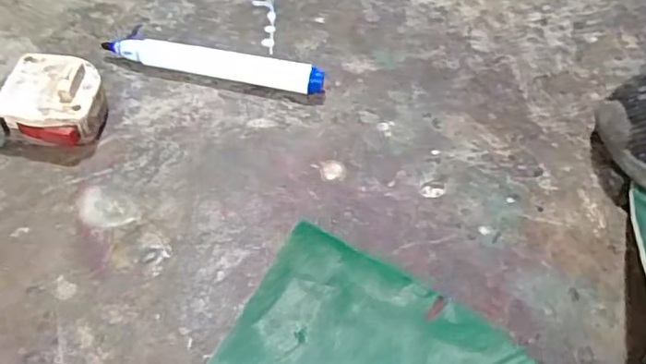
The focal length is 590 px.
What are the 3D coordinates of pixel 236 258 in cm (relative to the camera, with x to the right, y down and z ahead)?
(-4.1, 3.6, 27.6)

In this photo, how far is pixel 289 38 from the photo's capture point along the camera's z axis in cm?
38.2

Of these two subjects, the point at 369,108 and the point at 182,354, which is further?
the point at 369,108

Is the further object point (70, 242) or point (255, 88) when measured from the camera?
point (255, 88)

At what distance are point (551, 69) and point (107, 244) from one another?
0.290 metres

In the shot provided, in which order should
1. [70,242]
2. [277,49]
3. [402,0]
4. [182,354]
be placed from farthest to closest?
[402,0] > [277,49] > [70,242] > [182,354]

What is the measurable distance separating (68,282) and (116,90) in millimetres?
129

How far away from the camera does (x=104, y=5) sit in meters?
0.396

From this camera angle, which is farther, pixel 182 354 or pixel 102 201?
pixel 102 201

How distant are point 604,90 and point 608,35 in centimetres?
5.9

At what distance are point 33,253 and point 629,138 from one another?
0.296 metres

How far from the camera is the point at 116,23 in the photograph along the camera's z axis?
15.04 inches

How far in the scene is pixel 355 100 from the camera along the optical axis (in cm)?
35.0

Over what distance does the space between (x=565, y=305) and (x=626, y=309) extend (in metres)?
0.027

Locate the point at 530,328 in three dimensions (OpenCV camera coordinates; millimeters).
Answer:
(93, 66, 262)

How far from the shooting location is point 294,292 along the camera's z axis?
177 millimetres

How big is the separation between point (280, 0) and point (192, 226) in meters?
0.197

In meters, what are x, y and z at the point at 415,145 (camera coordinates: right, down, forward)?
(0.052, -0.020, 0.329)

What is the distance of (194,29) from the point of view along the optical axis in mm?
384

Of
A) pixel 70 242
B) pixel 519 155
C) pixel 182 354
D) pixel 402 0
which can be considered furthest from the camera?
pixel 402 0

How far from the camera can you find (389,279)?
17.6cm

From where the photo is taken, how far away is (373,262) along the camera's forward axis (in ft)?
0.584

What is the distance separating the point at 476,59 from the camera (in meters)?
0.383
